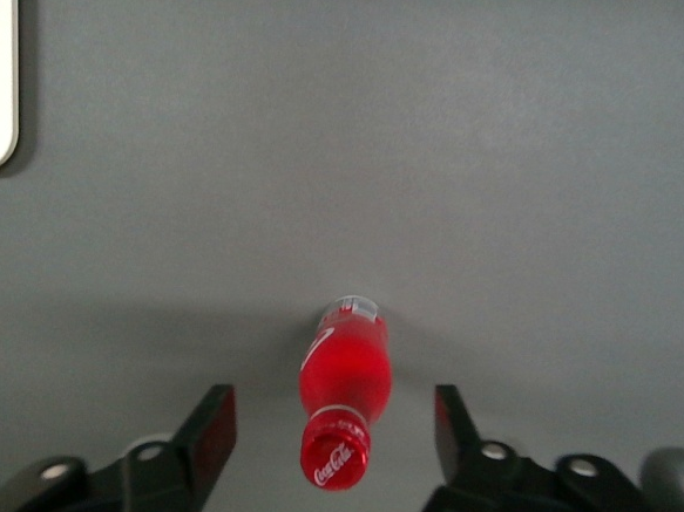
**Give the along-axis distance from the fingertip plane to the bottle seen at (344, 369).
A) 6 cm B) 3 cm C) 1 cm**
A

